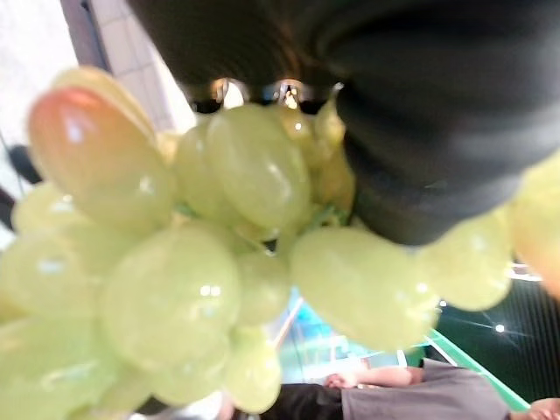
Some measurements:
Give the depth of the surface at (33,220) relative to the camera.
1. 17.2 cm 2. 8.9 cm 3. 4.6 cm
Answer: 2.
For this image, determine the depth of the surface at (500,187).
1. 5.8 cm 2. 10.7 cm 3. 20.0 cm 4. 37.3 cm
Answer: 1.
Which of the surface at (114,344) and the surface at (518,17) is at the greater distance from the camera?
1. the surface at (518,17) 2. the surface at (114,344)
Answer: 2.
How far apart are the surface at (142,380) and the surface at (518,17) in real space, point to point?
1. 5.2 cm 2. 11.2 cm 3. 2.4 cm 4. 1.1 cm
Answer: 2.
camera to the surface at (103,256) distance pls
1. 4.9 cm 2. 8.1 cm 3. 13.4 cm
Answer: 2.
